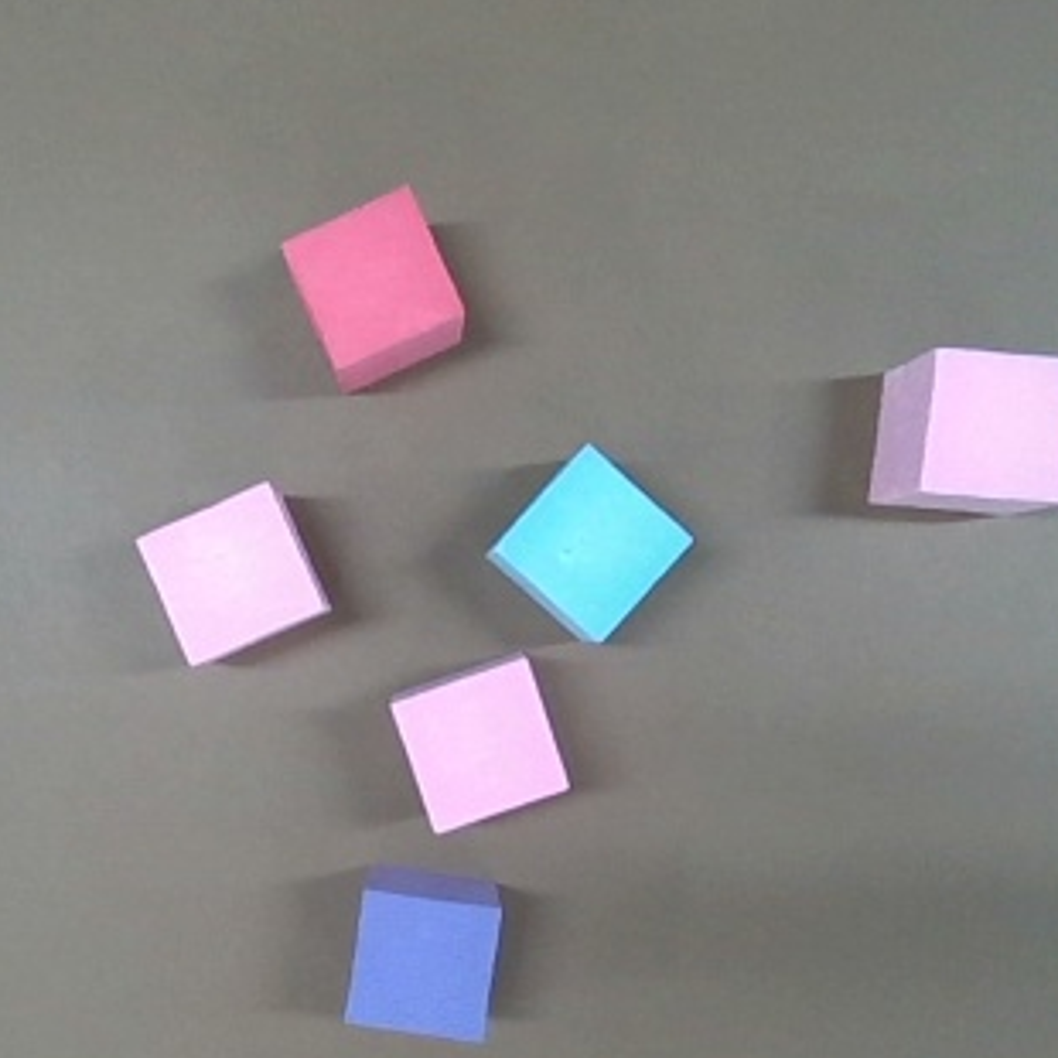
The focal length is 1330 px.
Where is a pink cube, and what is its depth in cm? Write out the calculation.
Pixel: (373, 278)
Endpoints: (311, 319), (442, 262)
Size in pixels = sqrt((442 - 311)**2 + (319 - 262)**2) = 143 px
Actual size ~ 6.0 cm
Depth = focal length * actual size / size in pixels = 1330 * 6.0 / 143 = 55.8 cm
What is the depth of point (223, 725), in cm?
63.3
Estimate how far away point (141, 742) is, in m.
0.636
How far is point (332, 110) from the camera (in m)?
0.611
